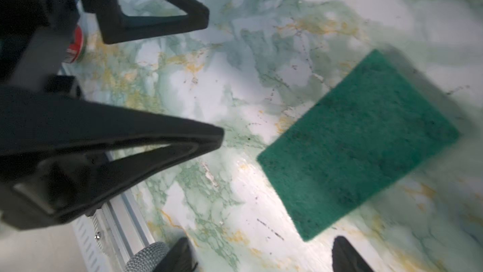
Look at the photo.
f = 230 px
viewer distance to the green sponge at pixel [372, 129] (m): 0.148
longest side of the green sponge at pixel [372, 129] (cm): 11.2
